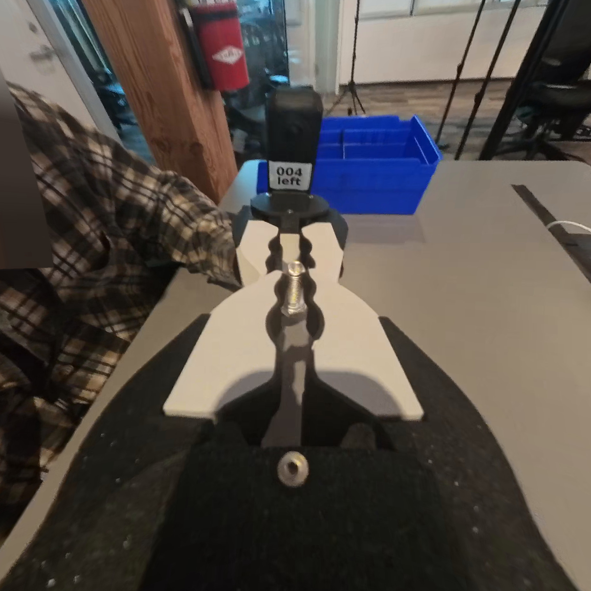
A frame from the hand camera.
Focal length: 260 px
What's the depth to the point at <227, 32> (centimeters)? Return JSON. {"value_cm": 53.3}
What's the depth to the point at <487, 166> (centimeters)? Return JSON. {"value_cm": 56.7}
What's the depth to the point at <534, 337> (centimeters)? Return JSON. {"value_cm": 29.7}
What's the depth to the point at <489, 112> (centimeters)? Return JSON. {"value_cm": 294.8}
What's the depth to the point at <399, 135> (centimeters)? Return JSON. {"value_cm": 53.0}
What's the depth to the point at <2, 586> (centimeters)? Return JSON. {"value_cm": 3.9}
